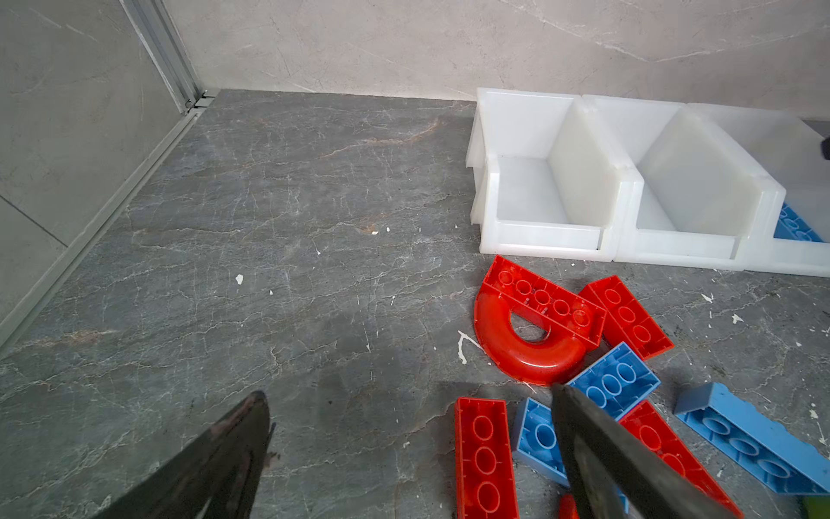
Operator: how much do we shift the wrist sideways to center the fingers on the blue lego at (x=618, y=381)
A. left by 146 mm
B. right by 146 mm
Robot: B.
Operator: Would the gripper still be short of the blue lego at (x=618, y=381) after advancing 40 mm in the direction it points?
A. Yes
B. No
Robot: A.
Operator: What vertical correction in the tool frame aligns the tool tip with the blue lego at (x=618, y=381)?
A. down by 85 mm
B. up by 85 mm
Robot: A.
